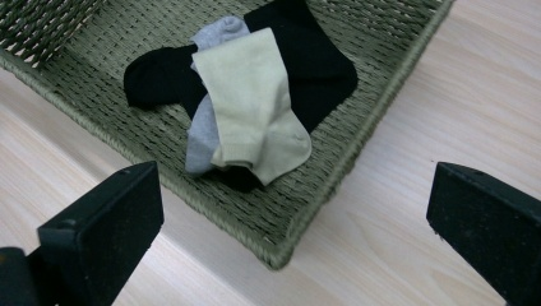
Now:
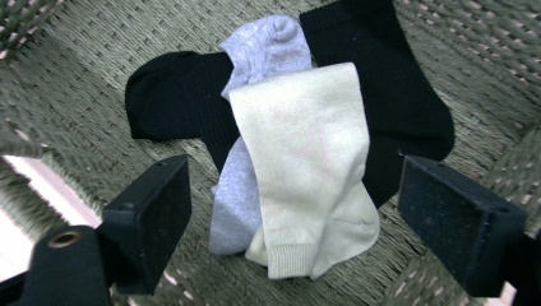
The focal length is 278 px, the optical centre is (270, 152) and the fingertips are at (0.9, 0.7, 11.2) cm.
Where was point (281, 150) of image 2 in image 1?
[229, 86]
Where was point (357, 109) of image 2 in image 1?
[276, 54]
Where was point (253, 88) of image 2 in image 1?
[207, 49]
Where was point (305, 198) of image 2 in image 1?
[247, 114]
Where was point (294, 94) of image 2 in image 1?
[234, 50]
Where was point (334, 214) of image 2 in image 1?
[271, 128]
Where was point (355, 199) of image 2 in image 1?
[288, 122]
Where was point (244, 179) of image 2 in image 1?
[208, 116]
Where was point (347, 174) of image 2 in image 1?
[275, 97]
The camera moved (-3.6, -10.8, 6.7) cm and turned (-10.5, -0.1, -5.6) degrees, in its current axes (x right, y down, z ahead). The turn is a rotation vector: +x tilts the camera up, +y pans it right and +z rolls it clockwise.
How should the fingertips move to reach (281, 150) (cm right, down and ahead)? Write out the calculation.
Same point in image 1: (229, 86)
Lens distortion: small
Without the rotation = (229, 86) rotated by (10.5, 0.1, 5.6) degrees = (237, 25)
Shift in y = 25 − 150 = -125 px
Pixels from centre = 25 − 152 = -127 px
Depth = (focal length × move down − pixels from centre × move ahead) ÷ shift = (278 × (-10.8) − (-127) × 6.7) ÷ (-125) = (-3002.4 − (-850.9)) ÷ (-125) = -2151.5 ÷ (-125) = 17.2 cm
Right of the camera = (x − centre x) × depth ÷ focal length = (281 − 270) × 17.2 ÷ 278 = 0.7 cm
Down from the camera = (y − centre y) × depth ÷ focal length = (150 − 152) × 17.2 ÷ 278 = -0.1 cm
From the fingertips = (right, down, depth) − fingertips = (0.7, -0.1, 17.2) − (0.9, 0.7, 11.2) = (-0.2, -0.8, 6.0) cm
Between the fingers? no
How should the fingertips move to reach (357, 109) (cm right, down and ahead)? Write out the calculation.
Same point in image 1: (276, 54)
Lens distortion: small
Without the rotation = (276, 54) rotated by (10.5, 0.1, 5.6) degrees = (290, -7)
Shift in y = -7 − 109 = -116 px
Pixels from centre = -7 − 152 = -159 px
Depth = (focal length × move down − pixels from centre × move ahead) ÷ shift = (278 × (-10.8) − (-159) × 6.7) ÷ (-116) = (-3002.4 − (-1065.3)) ÷ (-116) = -1937.1 ÷ (-116) = 16.7 cm
Right of the camera = (x − centre x) × depth ÷ focal length = (357 − 270) × 16.7 ÷ 278 = 5.2 cm
Down from the camera = (y − centre y) × depth ÷ focal length = (109 − 152) × 16.7 ÷ 278 = -2.6 cm
From the fingertips = (right, down, depth) − fingertips = (5.2, -2.6, 16.7) − (0.9, 0.7, 11.2) = (4.3, -3.3, 5.5) cm
Between the fingers? no
